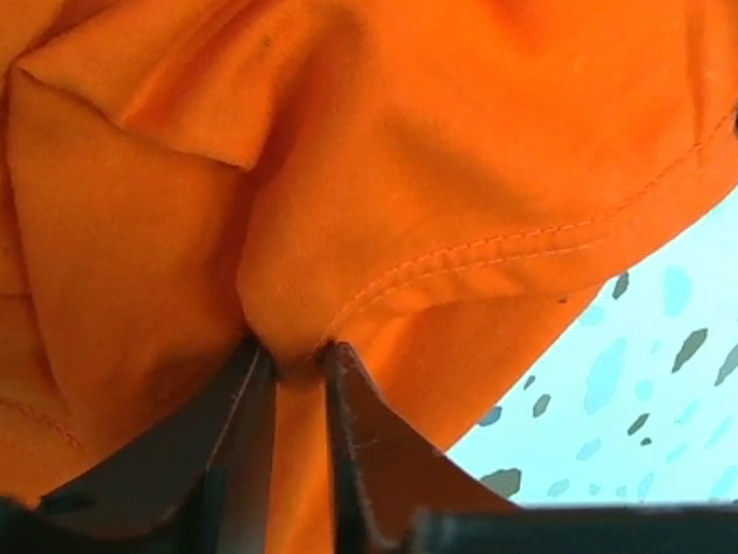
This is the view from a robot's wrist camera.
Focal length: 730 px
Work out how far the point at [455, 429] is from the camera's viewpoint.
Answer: around 0.175 metres
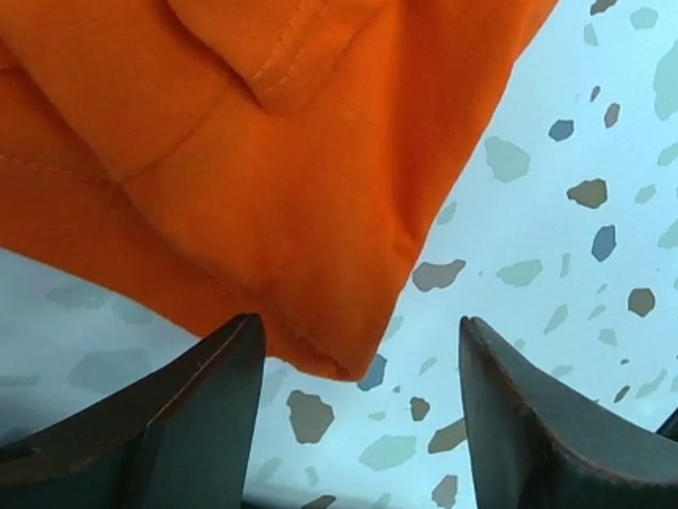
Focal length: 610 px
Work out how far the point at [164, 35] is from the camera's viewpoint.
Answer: around 0.118 metres
